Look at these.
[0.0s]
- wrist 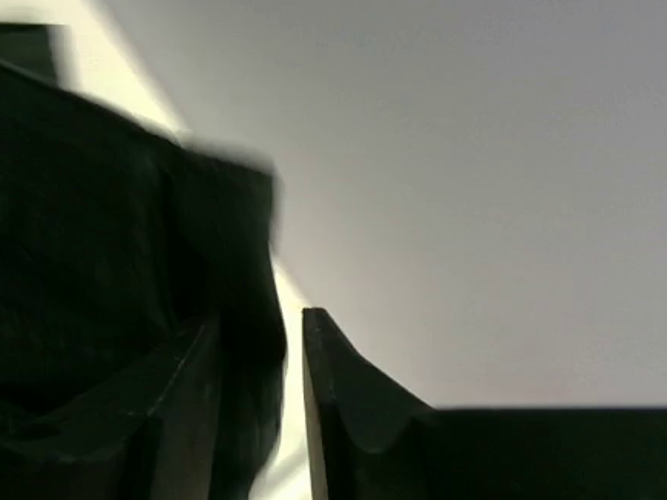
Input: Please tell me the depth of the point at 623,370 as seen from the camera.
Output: I'd estimate 0.536 m.
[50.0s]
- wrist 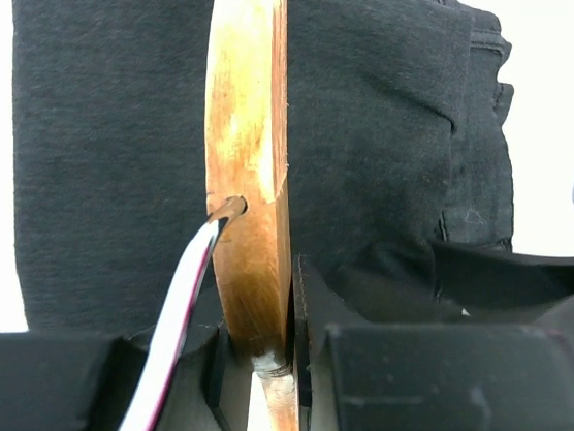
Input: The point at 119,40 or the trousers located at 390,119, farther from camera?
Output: The trousers located at 390,119 are the farther one.
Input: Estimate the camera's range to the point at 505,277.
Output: That's 0.197 m.
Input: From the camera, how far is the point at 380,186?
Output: It's about 0.248 m away.
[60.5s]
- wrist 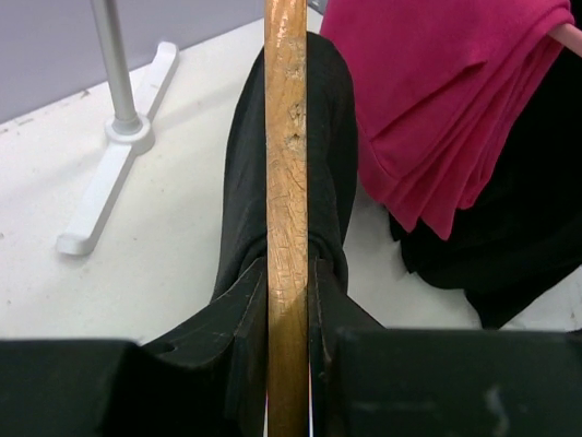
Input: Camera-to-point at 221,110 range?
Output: 0.623 m or so.
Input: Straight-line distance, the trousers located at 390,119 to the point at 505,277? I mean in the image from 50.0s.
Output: approx 0.111 m
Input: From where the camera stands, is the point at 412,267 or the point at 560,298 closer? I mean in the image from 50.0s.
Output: It's the point at 560,298.
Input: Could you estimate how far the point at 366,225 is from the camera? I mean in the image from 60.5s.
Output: 0.536 m.
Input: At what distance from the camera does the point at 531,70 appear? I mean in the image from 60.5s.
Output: 0.296 m from the camera.
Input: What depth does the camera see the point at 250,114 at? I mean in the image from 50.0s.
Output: 0.071 m from the camera.
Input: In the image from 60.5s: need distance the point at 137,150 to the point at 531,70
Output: About 0.445 m.
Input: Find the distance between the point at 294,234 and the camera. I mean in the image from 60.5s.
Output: Around 0.113 m.
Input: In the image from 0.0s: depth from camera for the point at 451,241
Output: Depth: 0.459 m.
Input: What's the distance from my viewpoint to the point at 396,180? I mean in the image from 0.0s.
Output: I'd estimate 0.419 m.
